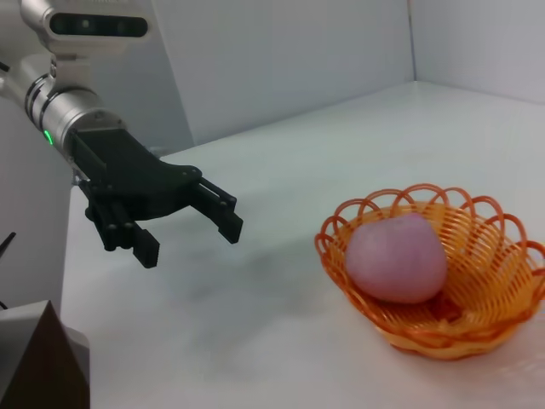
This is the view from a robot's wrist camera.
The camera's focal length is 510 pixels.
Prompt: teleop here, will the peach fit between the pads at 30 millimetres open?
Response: no

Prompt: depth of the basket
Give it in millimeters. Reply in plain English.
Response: Close to 301 millimetres.

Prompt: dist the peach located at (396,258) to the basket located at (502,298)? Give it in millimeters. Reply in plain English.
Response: The distance is about 65 millimetres.

